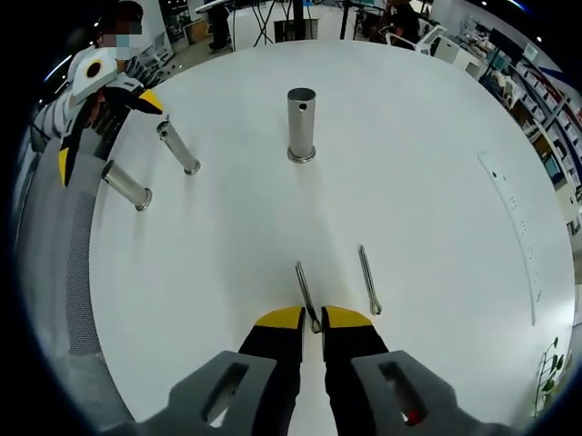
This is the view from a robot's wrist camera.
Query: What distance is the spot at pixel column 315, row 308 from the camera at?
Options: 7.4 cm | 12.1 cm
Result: 12.1 cm
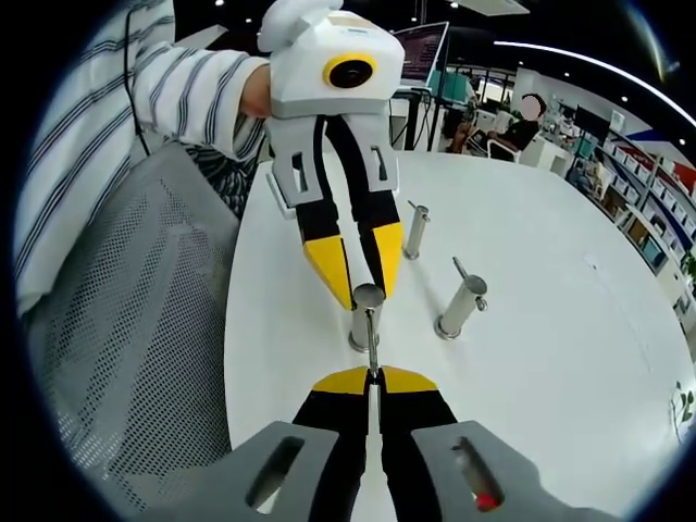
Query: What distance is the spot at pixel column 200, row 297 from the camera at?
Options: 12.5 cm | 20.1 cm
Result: 20.1 cm
